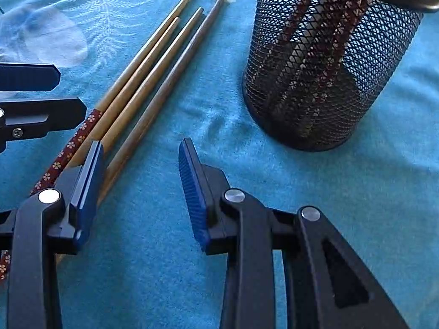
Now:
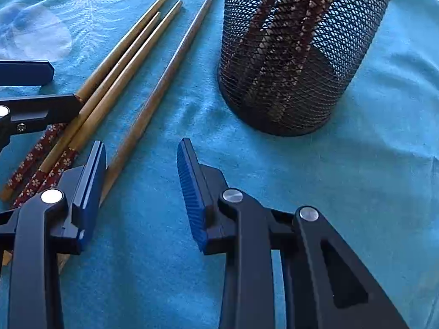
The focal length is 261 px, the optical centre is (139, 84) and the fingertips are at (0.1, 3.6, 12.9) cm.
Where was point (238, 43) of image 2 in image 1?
[267, 55]
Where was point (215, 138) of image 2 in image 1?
[241, 154]
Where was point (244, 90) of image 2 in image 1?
[273, 104]
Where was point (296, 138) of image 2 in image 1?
[321, 153]
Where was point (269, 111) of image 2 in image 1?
[298, 126]
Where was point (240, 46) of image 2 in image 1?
[269, 58]
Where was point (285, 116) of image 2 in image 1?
[313, 131]
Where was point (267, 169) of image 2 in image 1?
[294, 185]
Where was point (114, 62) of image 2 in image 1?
[132, 70]
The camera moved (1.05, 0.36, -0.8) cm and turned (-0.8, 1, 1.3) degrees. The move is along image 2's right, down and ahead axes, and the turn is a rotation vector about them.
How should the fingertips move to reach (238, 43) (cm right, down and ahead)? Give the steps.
Match in image 1: (267, 55)
Lens distortion: too large to triangulate
Depth by eye ~ 11.4 cm
Right of the camera ~ 4.6 cm
Down from the camera ~ -1.9 cm
Offset = (right, down, depth) - fingertips = (4.6, -1.9, 11.4) - (0.1, 3.6, 12.9) = (4.5, -5.5, -1.5) cm
Between the fingers? no
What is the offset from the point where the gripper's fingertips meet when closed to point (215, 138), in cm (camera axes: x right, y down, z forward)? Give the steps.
Match in image 1: (241, 154)
Lens distortion: too large to triangulate
Depth by eye ~ 13.3 cm
Right of the camera ~ 4.0 cm
Down from the camera ~ 2.9 cm
Offset = (right, down, depth) - fingertips = (4.0, 2.9, 13.3) - (0.1, 3.6, 12.9) = (3.9, -0.7, 0.4) cm
Between the fingers? maybe
